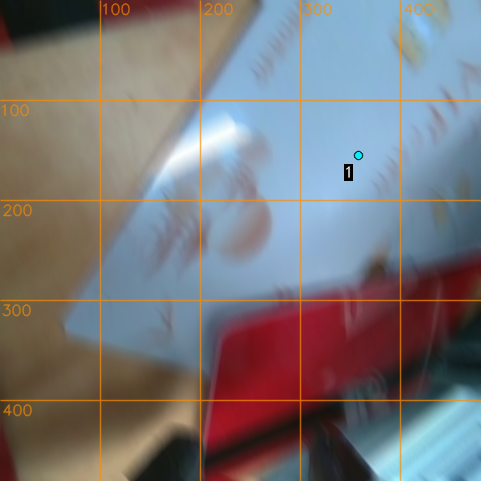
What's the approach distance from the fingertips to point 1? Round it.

Close to 1 inch.

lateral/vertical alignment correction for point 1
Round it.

1 inch to the right and 2 inches up, then it's aligned.

